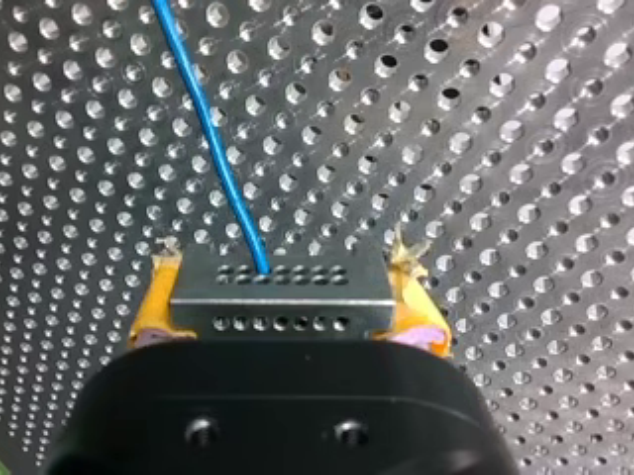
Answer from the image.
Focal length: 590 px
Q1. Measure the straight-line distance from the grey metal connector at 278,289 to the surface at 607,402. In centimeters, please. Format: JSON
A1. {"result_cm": 27.0}

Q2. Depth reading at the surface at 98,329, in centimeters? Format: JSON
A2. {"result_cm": 38.0}

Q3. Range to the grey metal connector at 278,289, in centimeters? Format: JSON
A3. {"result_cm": 11.3}

